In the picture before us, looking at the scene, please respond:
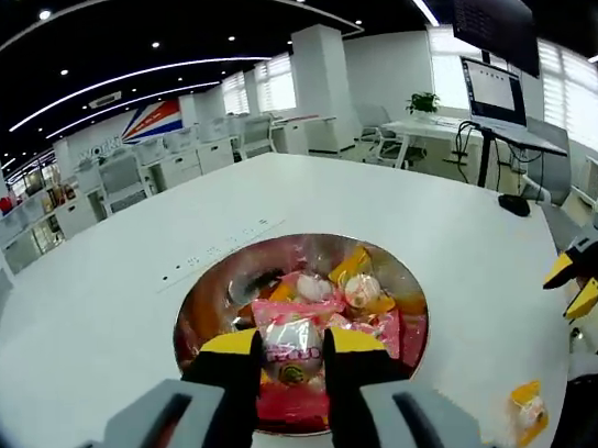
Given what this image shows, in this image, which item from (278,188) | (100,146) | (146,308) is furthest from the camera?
(100,146)

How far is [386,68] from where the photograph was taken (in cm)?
369.4

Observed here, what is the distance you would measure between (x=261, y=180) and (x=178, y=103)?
685.2 cm

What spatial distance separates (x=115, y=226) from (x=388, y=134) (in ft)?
7.903

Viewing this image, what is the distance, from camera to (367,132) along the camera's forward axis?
3.027 meters

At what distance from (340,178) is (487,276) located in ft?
1.622

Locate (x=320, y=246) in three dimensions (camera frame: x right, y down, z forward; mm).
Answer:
(23, 24, 249)

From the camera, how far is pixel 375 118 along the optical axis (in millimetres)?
2585

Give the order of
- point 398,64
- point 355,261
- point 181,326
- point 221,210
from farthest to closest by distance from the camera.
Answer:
point 398,64 > point 221,210 > point 355,261 > point 181,326

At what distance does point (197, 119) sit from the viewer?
19.235ft

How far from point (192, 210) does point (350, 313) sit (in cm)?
53.7

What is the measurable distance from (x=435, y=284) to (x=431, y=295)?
22 millimetres

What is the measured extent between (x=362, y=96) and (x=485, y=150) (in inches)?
175.90

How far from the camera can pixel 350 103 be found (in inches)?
155.59

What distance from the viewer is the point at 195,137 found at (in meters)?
2.053

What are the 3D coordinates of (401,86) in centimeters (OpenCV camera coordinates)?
(205.8, -271.2, 367.6)

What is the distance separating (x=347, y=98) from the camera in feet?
12.710

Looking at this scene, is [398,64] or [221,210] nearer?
[221,210]

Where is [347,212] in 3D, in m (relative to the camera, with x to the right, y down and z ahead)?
(0.103, -0.024, 0.480)

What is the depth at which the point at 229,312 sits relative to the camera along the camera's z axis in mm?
205

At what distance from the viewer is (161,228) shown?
20.52 inches

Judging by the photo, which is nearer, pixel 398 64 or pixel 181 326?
pixel 181 326

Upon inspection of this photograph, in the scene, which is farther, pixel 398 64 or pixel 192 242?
pixel 398 64
